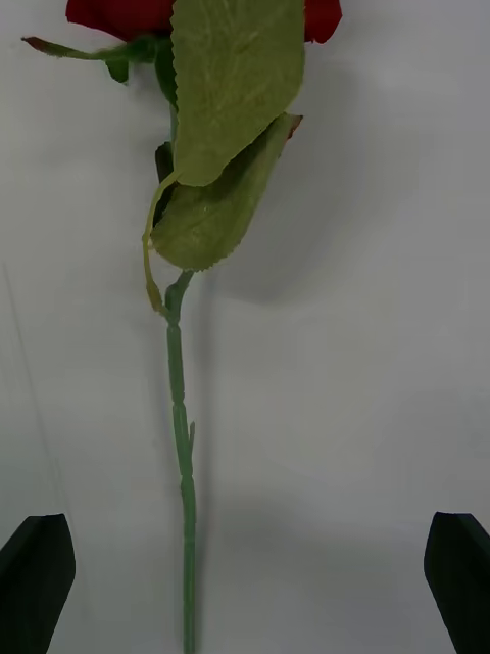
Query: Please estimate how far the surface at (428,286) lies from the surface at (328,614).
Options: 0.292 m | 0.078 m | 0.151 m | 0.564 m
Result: 0.151 m
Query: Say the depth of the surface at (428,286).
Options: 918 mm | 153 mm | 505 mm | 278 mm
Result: 153 mm
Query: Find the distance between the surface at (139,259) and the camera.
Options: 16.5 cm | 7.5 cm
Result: 16.5 cm
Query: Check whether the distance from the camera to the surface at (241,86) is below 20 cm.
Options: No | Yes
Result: Yes
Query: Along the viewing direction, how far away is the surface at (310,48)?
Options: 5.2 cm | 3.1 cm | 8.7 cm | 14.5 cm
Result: 14.5 cm
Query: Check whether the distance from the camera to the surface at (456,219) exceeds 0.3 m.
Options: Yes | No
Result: No
